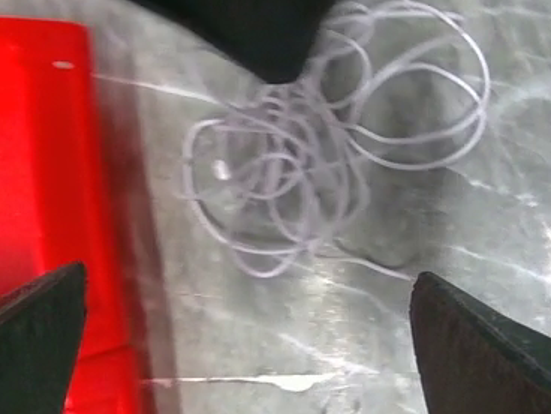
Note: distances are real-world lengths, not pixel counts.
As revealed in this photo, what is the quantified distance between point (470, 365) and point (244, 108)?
0.15m

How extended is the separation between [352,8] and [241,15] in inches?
3.31

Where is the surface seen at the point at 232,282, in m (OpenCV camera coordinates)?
(-0.017, 0.030, 0.235)

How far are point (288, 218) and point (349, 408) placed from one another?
0.08 metres

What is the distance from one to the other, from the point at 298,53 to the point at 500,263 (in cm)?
10.8

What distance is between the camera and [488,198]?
8.17 inches

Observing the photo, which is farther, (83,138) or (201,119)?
(201,119)

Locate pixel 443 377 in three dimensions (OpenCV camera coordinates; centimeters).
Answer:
(3.5, 3.5, 12.0)

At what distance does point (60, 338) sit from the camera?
13.1cm

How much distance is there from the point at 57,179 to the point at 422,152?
5.14 inches

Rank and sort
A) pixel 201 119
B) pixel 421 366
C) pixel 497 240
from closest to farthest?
pixel 421 366 → pixel 497 240 → pixel 201 119

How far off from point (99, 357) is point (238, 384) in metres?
0.06

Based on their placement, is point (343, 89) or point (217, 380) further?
point (217, 380)

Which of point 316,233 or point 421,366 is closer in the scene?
point 421,366

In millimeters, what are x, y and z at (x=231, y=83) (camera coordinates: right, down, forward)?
(-17, -48, 229)

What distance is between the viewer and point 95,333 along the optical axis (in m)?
0.21

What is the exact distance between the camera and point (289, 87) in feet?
0.73

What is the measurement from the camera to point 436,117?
0.689ft

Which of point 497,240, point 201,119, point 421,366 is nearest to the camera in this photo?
point 421,366

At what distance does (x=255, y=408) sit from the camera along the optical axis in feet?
0.78

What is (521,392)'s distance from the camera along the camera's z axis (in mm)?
84

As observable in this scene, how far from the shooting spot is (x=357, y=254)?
22.1 cm

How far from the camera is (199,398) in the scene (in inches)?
9.56
